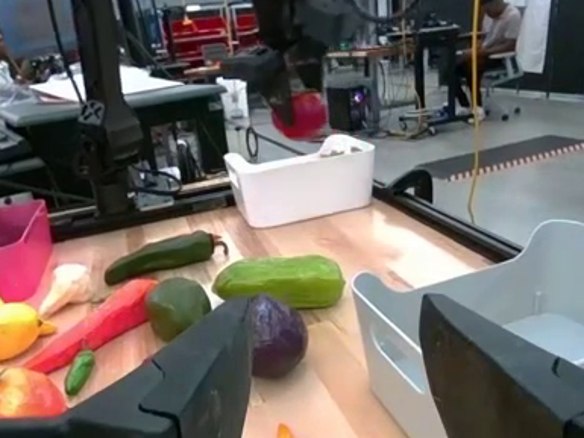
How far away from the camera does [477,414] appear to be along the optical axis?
79mm

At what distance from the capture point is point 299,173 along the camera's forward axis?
645 mm

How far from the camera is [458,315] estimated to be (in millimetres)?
92

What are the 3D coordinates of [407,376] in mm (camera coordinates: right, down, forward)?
(64, 88, 272)

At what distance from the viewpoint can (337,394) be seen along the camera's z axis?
1.112 ft

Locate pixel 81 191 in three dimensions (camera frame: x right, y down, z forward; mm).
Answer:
(-439, -56, 1025)

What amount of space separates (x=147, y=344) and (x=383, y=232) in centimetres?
30.6

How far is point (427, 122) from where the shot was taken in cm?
471.1

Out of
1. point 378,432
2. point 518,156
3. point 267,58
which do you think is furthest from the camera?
point 518,156

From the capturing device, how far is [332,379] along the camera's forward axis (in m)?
0.354

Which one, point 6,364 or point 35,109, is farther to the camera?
point 35,109

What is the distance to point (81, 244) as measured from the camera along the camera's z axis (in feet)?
2.233

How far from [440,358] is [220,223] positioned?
2.044ft

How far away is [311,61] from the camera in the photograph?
1.810 ft

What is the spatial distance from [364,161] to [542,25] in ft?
15.459

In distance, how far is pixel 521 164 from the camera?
12.135ft

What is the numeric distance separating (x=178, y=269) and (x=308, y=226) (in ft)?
0.588

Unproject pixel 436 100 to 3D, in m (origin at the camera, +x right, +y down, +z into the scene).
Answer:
(1.410, -1.155, 4.850)

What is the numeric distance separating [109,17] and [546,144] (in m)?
4.177

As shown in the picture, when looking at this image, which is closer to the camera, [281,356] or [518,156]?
[281,356]

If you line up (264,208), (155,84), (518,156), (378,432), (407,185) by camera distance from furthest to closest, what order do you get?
(518,156)
(155,84)
(407,185)
(264,208)
(378,432)

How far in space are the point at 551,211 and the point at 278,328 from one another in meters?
2.907
